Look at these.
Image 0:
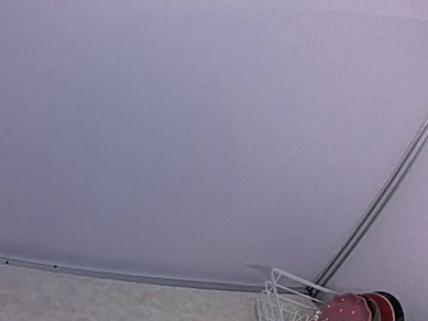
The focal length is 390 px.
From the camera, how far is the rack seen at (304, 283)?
1098 millimeters
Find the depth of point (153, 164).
709 millimeters
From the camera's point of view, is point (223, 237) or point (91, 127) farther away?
point (223, 237)
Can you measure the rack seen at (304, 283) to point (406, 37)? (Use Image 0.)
731 millimeters
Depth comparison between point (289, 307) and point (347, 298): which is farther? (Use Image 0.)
point (289, 307)
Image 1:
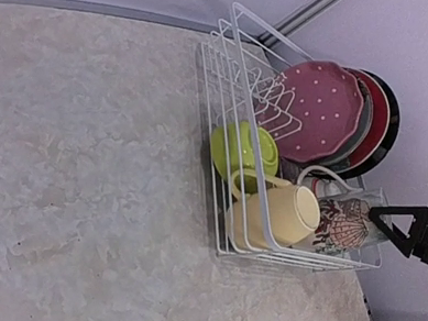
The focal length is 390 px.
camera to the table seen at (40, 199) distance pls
363 millimeters
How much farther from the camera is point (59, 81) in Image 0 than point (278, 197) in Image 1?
100 millimeters
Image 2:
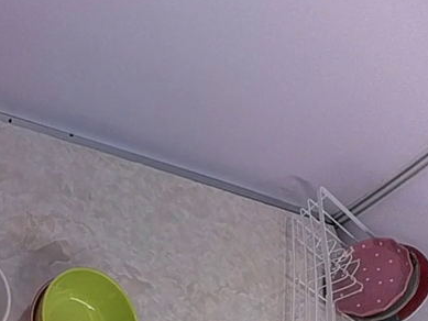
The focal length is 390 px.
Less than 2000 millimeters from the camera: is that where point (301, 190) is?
yep
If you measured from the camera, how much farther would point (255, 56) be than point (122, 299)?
192 millimeters
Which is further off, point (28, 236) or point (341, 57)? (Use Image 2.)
point (341, 57)
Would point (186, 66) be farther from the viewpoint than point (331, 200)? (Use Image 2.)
nope
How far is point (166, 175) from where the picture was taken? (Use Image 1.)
500 millimeters
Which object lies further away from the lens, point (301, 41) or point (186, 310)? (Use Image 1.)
point (301, 41)
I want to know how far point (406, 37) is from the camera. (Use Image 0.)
781 millimeters
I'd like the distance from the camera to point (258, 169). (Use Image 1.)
444 millimeters
